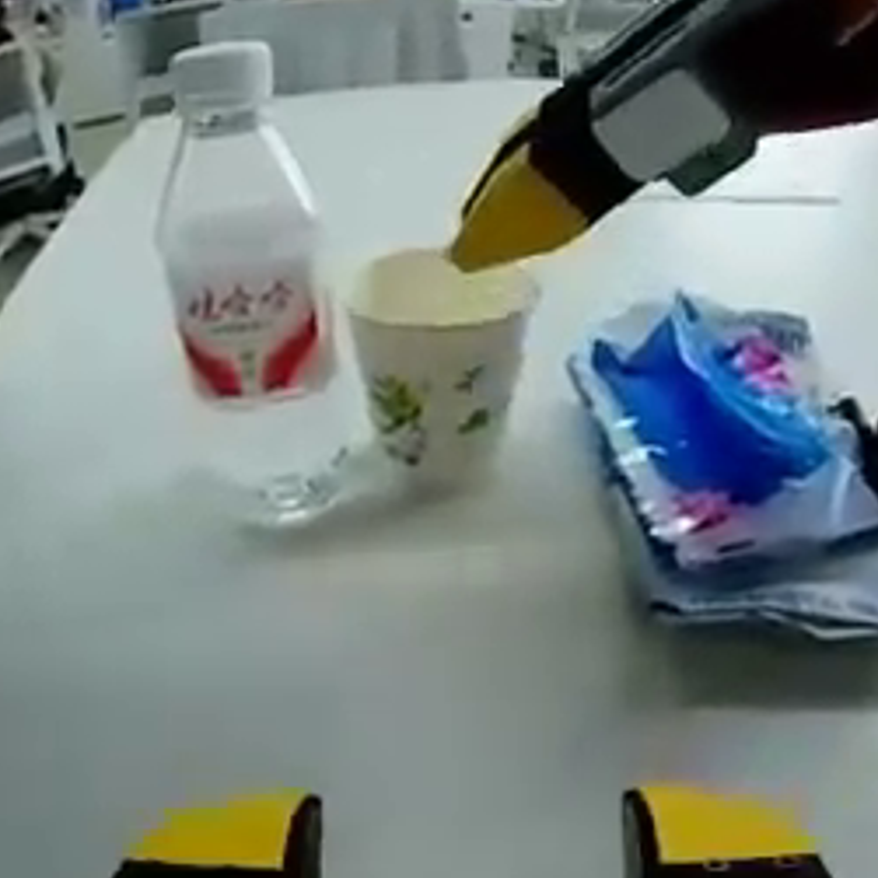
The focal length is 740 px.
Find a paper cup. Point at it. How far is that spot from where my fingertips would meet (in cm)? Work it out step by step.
Where the fingertips would meet: at (457, 758), depth: about 12.4 cm
Paper cup: at (439, 330), depth: about 24.4 cm
Forward = object depth - fingertip depth = 24.4 - 12.4 = 12.0 cm
Right of the fingertips: about -0.8 cm
Down from the fingertips: about -9.8 cm
Straight-line distance = sqrt(forward^2 + right^2 + down^2) = sqrt(12.0^2 + (-0.8)^2 + (-9.8)^2) = 15.5 cm
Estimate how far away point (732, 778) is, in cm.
19.9
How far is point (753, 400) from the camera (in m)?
0.28
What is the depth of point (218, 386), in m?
0.23
